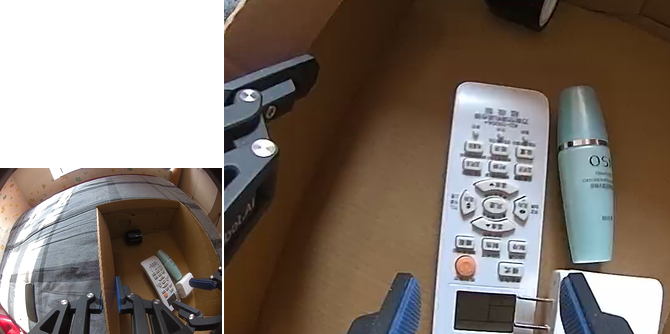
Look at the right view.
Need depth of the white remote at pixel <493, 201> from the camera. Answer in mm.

174 mm

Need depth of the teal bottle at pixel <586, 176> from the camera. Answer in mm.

172 mm

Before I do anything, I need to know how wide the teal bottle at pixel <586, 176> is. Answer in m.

0.025 m

